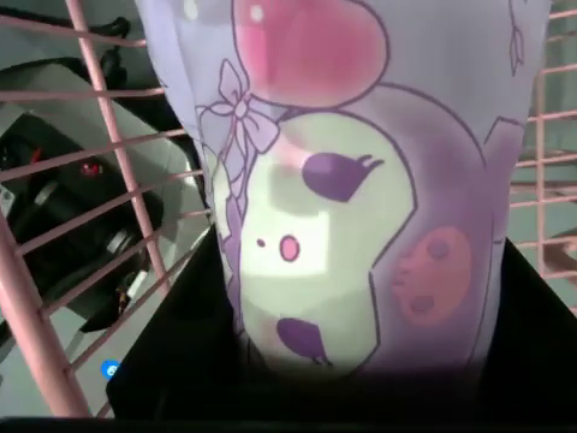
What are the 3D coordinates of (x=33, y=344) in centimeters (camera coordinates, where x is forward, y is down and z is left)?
(13.0, 4.1, 8.1)

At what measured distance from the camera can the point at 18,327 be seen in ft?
0.423

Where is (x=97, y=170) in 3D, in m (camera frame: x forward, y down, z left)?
(0.697, -0.079, 0.324)

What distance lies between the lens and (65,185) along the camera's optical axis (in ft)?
2.385

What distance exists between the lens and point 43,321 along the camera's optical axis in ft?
0.437

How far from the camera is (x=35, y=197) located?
73.4cm

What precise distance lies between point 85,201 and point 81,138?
11.9 cm

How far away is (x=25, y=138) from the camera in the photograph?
2.276ft

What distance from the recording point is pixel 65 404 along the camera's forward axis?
0.450 ft

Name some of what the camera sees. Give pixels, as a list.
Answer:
- pack (354, 206)

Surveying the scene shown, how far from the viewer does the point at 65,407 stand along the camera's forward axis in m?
0.137

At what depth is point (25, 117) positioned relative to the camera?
67.2cm
